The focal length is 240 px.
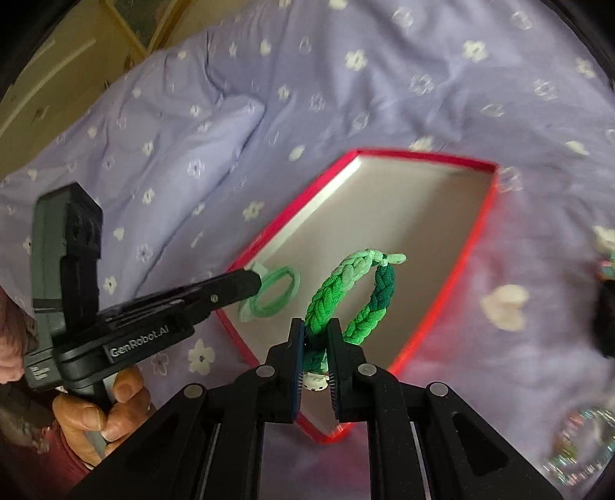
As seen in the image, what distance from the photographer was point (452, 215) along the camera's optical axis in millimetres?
192

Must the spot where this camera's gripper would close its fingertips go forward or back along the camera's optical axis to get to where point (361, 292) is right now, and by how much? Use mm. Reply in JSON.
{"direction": "forward", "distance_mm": 65}

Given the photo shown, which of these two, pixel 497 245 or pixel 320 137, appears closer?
pixel 497 245

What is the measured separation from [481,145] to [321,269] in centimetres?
26.1

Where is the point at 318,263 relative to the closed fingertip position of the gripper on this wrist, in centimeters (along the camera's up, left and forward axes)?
(3.7, -0.5, 11.3)

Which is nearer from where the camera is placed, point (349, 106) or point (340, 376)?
point (340, 376)

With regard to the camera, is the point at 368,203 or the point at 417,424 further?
the point at 368,203

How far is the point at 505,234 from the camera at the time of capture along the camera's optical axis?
0.152 metres

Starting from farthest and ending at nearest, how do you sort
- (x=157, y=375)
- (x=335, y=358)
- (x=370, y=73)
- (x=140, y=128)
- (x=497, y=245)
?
(x=140, y=128) > (x=370, y=73) > (x=157, y=375) > (x=497, y=245) > (x=335, y=358)

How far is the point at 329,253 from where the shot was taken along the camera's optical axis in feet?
0.801

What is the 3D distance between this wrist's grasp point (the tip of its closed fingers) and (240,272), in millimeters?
67

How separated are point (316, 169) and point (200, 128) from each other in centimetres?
42.6

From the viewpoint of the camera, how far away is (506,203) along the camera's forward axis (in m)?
0.166

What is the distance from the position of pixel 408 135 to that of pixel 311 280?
0.908ft

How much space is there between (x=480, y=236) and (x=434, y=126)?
0.738 ft

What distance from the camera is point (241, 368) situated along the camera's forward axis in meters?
0.197

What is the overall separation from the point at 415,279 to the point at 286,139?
0.456 metres

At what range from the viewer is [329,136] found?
1.355ft

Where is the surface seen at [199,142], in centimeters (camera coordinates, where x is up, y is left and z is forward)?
(32.0, 29.6, 51.3)

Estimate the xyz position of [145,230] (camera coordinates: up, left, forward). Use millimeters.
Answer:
(79, 397, 458)

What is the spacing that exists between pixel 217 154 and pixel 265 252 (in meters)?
0.416

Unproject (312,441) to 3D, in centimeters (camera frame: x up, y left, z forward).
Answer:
(-11.3, 0.0, 11.9)

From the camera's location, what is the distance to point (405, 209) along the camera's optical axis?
22.9 cm

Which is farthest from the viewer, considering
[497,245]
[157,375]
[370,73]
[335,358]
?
[370,73]

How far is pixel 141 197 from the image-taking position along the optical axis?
484 mm

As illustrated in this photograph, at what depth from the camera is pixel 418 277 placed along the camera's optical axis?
177 millimetres

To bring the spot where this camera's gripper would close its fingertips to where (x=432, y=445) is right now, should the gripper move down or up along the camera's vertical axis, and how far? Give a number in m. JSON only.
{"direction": "down", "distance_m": 0.018}
